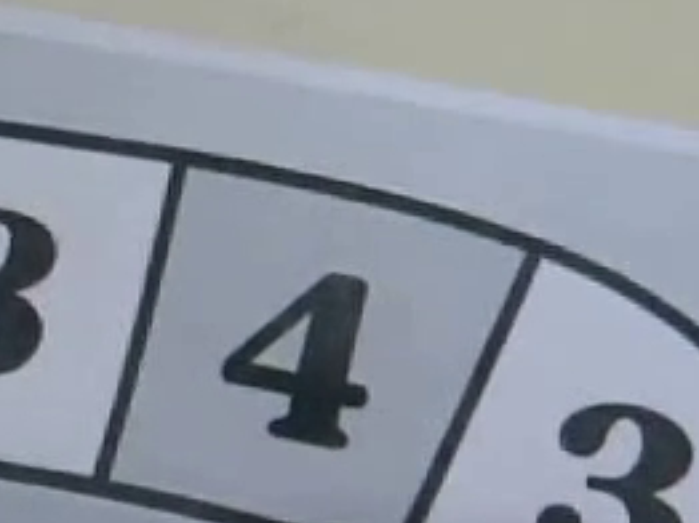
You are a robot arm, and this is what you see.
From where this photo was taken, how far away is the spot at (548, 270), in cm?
17.4 centimeters

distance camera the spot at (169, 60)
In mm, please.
193 millimeters

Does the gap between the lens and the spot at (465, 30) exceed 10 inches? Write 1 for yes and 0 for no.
0

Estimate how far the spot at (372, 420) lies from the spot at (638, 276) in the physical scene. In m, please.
0.040 meters

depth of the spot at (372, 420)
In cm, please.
17.3 centimeters

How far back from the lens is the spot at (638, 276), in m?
0.172 meters

